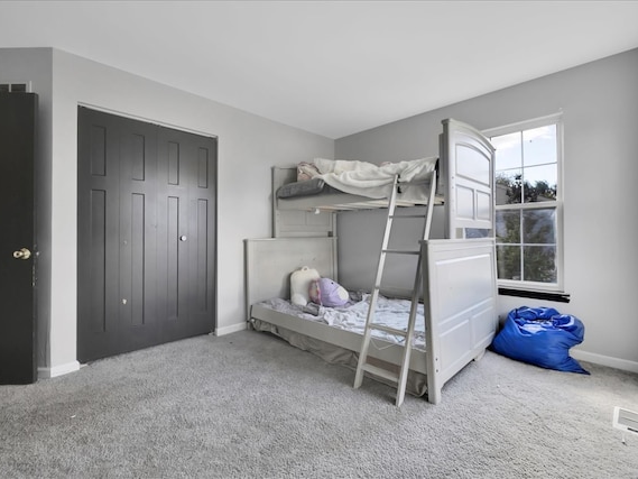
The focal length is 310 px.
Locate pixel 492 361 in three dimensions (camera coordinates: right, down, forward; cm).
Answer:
(142, 100, 256)

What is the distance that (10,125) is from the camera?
207 cm

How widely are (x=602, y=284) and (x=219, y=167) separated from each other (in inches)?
141

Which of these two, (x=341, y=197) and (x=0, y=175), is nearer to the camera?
(x=0, y=175)

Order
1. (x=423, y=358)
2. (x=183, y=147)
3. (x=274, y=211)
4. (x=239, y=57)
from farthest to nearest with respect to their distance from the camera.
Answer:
(x=274, y=211) > (x=183, y=147) > (x=239, y=57) > (x=423, y=358)

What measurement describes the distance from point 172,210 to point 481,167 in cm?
280

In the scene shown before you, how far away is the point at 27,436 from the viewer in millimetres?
1514

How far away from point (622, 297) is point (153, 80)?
4.32 m

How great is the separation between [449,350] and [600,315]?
147 cm

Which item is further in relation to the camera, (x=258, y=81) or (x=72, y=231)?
(x=258, y=81)

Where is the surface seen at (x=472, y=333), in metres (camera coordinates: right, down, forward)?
(1.18, 0.73, 2.40)

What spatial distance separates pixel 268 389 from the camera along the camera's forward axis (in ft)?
6.75

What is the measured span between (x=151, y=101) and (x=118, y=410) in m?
2.49

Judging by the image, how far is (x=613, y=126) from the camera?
247 cm

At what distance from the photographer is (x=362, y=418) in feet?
5.74

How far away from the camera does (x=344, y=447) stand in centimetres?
151

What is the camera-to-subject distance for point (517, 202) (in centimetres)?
301

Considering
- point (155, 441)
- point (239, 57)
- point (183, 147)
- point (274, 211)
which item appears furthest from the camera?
point (274, 211)

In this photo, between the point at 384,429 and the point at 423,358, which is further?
the point at 423,358

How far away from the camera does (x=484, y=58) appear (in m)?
2.48

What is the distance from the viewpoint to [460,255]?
2.28 m

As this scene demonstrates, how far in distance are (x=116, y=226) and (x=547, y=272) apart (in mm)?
3820

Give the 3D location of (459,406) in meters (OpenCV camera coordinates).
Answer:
(0.85, 1.02, 1.89)
